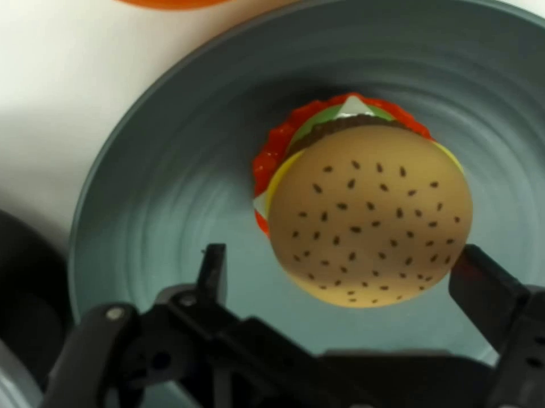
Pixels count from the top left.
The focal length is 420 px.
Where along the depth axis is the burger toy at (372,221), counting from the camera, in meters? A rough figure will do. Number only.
0.13
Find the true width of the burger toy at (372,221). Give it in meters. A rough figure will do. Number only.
0.06
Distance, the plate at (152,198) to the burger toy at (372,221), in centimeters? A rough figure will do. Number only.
10
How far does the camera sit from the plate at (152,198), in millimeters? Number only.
185
